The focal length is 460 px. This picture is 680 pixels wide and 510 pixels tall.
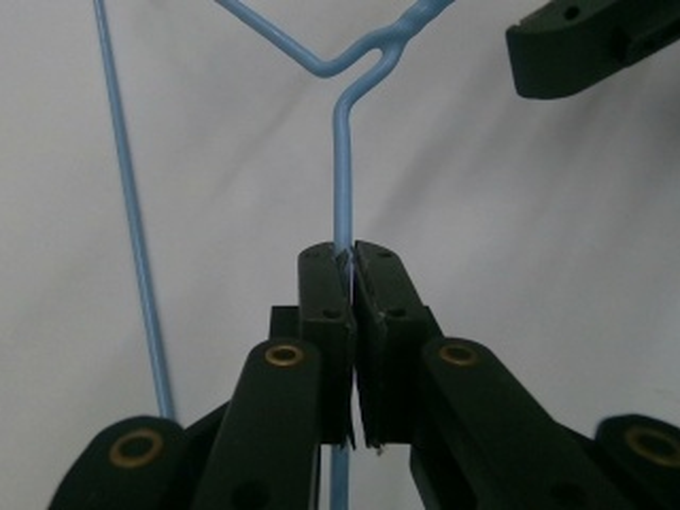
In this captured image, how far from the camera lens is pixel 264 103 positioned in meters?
0.197

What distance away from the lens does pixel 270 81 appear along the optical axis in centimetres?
20.1

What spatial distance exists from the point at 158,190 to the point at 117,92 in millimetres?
56

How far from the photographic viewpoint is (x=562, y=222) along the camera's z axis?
18.1cm

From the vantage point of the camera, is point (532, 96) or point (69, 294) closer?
point (532, 96)

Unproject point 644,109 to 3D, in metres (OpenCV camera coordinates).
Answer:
(0.126, -0.060, 0.202)

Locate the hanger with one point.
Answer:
[341,168]

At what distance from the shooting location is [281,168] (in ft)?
0.606

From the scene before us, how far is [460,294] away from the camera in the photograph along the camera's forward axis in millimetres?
168

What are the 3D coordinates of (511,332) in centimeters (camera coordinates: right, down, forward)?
(5.8, 2.7, 16.4)

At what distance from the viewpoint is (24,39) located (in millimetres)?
207

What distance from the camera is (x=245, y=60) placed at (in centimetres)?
20.5

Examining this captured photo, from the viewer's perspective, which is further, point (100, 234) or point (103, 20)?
point (103, 20)

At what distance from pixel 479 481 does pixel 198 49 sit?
21.2cm

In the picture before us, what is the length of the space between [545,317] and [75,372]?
6.44 inches

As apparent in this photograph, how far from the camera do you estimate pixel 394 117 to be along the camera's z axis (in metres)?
0.196

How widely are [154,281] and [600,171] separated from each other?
177 millimetres
